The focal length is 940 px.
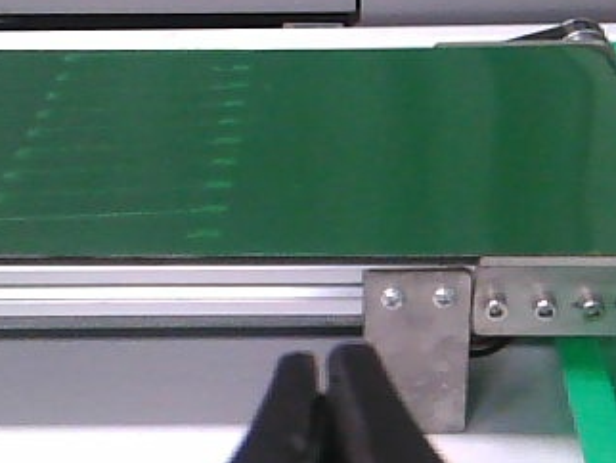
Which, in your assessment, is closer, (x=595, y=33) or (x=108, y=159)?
(x=108, y=159)

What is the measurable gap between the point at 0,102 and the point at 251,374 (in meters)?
0.146

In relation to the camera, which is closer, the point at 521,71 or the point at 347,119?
the point at 347,119

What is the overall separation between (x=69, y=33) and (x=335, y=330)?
0.358 metres

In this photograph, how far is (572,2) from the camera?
58.1 centimetres

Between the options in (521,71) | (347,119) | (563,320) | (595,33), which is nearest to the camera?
(563,320)

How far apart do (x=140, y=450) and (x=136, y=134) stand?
112 mm

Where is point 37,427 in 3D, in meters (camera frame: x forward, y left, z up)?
(0.328, 0.092, -0.066)

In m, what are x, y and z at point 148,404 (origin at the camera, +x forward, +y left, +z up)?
(0.335, 0.056, -0.060)

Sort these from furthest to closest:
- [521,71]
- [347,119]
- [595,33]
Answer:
[595,33]
[521,71]
[347,119]

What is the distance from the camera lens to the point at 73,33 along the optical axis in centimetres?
59.4

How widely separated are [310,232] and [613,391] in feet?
0.344

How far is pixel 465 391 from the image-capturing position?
0.309 meters

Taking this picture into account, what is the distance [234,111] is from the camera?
362 mm

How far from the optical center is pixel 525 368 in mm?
344

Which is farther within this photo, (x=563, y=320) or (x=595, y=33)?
(x=595, y=33)

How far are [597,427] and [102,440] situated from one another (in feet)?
0.523

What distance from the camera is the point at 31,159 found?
337 mm

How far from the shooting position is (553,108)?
0.359 meters

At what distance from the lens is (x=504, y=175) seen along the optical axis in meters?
0.321

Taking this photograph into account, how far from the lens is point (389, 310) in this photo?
0.954ft

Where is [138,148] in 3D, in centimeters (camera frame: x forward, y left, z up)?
(34.1, 6.1, 3.0)

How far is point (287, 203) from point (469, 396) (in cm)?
9.5
